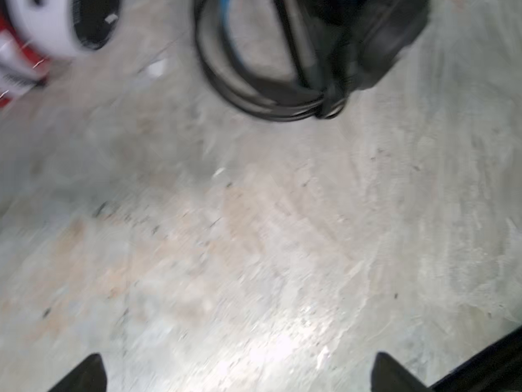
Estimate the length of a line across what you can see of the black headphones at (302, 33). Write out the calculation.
True size ≈ 21.4 cm
Edge pixels: (194, 33), (419, 33)
Apparent size = 419 − 194 = 225 px
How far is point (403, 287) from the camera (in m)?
0.316
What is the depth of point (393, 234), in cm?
32.0
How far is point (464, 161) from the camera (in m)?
0.354
